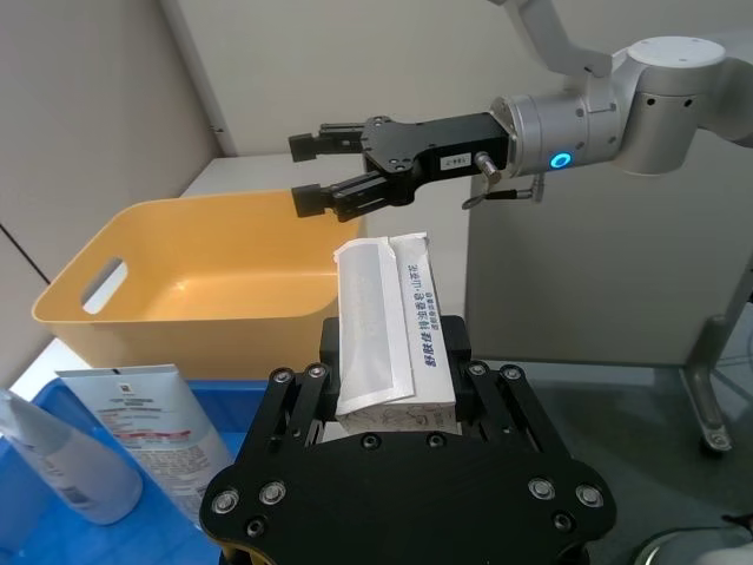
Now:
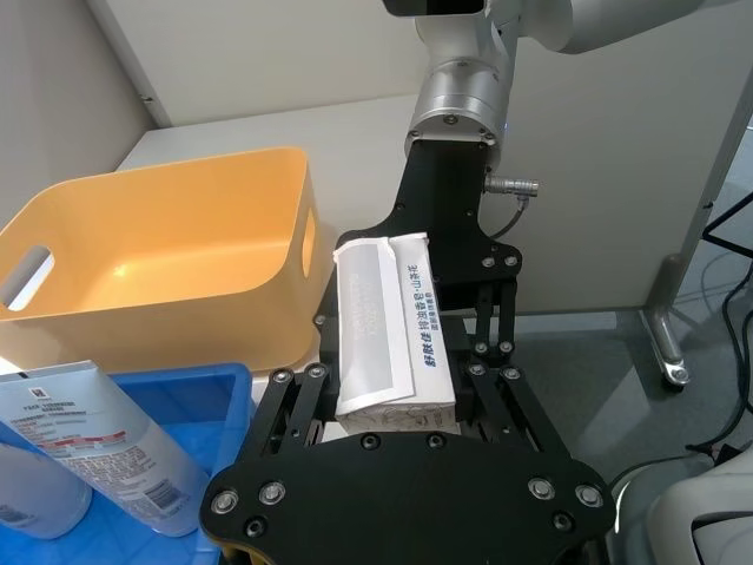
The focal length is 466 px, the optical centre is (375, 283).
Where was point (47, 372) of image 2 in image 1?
[134, 371]
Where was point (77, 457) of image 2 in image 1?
[145, 449]
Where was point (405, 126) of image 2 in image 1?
hidden
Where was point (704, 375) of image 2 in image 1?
[747, 446]
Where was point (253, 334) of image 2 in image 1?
[302, 356]
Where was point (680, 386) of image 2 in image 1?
[719, 453]
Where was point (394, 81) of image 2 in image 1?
hidden
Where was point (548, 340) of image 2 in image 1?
[581, 390]
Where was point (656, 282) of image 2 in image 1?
[698, 342]
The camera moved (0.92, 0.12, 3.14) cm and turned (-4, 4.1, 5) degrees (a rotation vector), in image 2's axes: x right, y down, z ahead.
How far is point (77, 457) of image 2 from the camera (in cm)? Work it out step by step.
Match in image 1: (145, 449)
Lens distortion: small
Without the rotation = (145, 449) rotated by (4, -4.1, -5) degrees = (123, 440)
Shift in x = 123 - 77 = 46 px
Pixels from centre = 123 - 375 = -252 px
Depth = (focal length * move right - pixels from centre * move ahead) / shift = (466 * 0.92 - (-252) * 3.14) / 46 = (428.72 - (-791.28)) / 46 = 1220 / 46 = 26.5 cm
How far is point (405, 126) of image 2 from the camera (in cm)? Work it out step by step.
Match in image 1: hidden, so can't triangulate
Depth by eye ~ 72.8 cm
